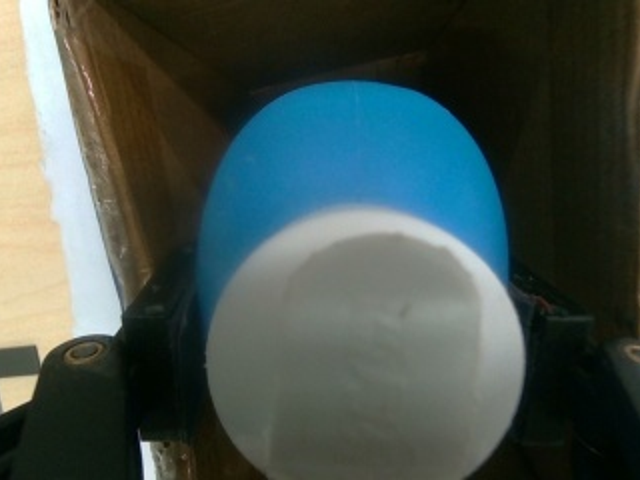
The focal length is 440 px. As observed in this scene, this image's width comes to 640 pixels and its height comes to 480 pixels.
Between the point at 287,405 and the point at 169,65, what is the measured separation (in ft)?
0.26

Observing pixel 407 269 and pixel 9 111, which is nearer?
pixel 407 269

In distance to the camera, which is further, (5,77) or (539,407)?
(5,77)

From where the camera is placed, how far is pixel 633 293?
0.07m

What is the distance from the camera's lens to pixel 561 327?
2.85 inches

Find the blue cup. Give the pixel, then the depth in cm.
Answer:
(355,249), 6.0 cm

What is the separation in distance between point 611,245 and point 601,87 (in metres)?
0.03

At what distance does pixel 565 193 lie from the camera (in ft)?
0.33

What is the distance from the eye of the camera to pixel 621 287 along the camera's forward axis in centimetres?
7.1

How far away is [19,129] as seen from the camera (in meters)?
0.27

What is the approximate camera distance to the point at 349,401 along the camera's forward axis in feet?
0.20

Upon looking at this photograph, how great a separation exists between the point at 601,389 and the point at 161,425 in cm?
6.9

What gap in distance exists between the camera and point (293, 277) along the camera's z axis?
0.197ft

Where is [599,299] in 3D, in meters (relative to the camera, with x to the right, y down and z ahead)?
(0.047, 0.010, 0.077)

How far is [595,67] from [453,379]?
65 mm

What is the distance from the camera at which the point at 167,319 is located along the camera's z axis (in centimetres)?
6.7

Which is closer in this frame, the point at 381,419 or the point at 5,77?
the point at 381,419

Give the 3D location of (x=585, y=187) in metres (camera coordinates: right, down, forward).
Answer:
(0.054, -0.011, 0.092)
